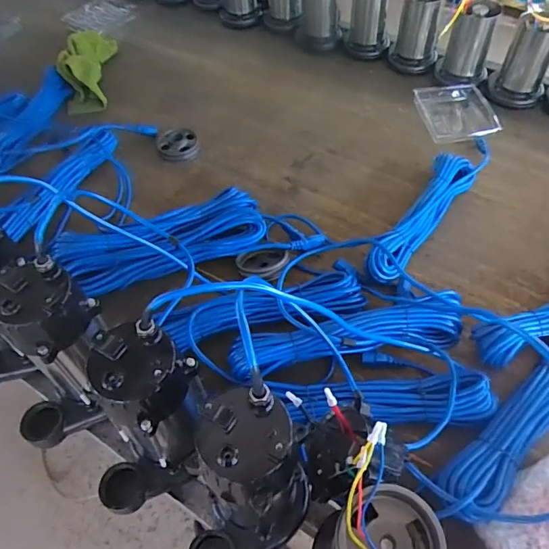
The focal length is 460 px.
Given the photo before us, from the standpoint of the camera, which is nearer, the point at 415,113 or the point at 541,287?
the point at 541,287

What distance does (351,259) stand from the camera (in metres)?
0.808

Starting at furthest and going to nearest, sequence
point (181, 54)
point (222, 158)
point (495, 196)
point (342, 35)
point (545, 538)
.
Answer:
point (181, 54) → point (342, 35) → point (222, 158) → point (495, 196) → point (545, 538)

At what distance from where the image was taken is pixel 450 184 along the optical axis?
872 millimetres

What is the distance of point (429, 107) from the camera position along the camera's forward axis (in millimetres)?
1096

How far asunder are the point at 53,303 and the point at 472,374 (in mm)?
519

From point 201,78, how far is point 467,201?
770mm

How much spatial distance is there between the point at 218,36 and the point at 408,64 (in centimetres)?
57.1

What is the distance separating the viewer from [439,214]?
2.746 feet

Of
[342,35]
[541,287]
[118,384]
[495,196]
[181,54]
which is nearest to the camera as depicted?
[118,384]

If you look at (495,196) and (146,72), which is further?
(146,72)

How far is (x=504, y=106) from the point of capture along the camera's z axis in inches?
41.12

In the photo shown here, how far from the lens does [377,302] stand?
30.16 inches

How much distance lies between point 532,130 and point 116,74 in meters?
1.028

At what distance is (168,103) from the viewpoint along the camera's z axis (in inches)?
45.78

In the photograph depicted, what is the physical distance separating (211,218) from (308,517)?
19.59 inches

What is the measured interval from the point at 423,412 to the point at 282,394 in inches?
7.71

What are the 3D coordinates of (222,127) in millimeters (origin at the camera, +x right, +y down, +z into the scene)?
(-121, -340, 1071)

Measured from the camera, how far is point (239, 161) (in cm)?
98.5

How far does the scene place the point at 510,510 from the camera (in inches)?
20.56

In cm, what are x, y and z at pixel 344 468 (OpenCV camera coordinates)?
(7.8, 21.7, 51.8)

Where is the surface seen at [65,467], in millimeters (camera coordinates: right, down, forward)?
(-590, 544, 1306)
